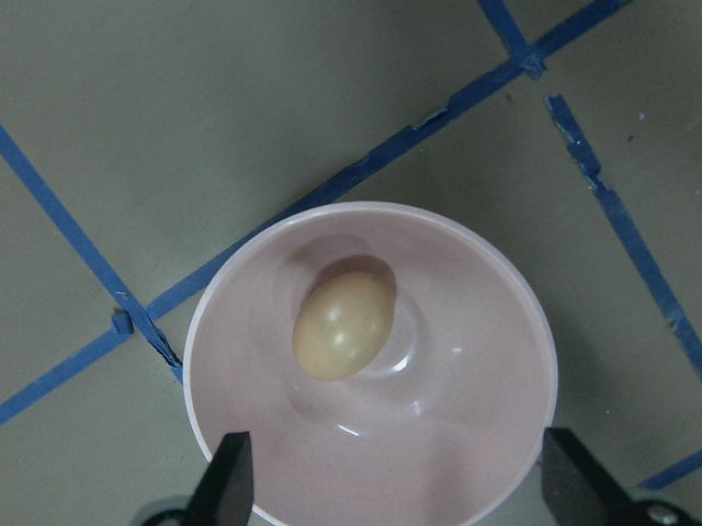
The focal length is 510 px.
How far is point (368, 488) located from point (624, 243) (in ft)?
0.577

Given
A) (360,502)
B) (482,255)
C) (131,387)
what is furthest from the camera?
(131,387)

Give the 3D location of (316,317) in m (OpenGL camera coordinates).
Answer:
(-0.018, -0.026, -0.236)

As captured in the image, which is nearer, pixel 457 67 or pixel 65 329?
pixel 457 67

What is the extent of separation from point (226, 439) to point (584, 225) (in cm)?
20.1

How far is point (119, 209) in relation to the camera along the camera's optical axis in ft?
0.854

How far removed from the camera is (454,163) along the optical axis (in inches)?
9.90

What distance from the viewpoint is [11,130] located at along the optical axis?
254 millimetres

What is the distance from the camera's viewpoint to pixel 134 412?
28.2 cm

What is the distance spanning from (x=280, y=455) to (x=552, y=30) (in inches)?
9.35

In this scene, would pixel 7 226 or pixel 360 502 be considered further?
pixel 7 226

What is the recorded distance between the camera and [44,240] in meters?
0.264

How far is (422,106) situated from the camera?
9.71 inches

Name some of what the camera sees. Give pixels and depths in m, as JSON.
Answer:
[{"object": "pink bowl", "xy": [483, 437], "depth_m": 0.232}, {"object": "light-brown egg", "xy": [343, 326], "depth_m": 0.232}]

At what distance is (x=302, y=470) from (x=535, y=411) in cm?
11.0

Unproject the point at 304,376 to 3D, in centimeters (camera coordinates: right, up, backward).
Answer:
(-2.7, -5.9, -26.2)

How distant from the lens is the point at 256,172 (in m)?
0.255

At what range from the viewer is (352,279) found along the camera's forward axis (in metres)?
0.241
